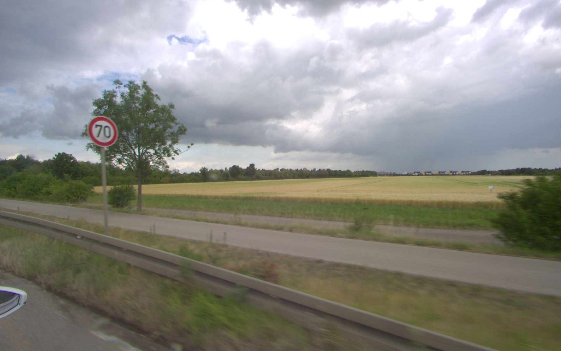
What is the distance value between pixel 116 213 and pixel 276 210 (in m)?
8.76

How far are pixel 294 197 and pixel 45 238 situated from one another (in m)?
19.5

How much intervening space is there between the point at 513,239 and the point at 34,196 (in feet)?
97.4

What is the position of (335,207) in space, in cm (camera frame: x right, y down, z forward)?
(364, 173, 1914)

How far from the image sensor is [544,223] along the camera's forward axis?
7.13m

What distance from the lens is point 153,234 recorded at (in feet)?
27.5

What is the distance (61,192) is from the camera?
21264 millimetres

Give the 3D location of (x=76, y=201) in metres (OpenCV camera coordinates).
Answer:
(-13.40, 1.31, 18.86)

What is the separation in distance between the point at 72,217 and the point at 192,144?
650 centimetres

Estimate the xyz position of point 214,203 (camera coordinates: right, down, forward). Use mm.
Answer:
(-5691, 1811, 24411)

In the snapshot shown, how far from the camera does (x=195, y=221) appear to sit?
11.3 m

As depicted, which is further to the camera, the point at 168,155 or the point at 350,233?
the point at 168,155

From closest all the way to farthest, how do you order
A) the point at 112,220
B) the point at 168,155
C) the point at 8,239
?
1. the point at 8,239
2. the point at 112,220
3. the point at 168,155

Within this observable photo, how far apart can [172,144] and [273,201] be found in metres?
10.0

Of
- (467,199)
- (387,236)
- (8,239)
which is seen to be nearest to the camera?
(8,239)

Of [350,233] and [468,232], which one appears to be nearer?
[350,233]

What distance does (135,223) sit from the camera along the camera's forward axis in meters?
10.6

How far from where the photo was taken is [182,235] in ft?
27.6

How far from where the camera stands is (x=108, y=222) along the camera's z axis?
10.8 m

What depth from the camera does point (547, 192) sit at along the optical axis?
6.65 meters

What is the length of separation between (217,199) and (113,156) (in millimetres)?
13669

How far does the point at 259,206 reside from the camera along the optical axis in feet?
70.9

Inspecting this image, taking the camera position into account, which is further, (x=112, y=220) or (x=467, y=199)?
(x=467, y=199)
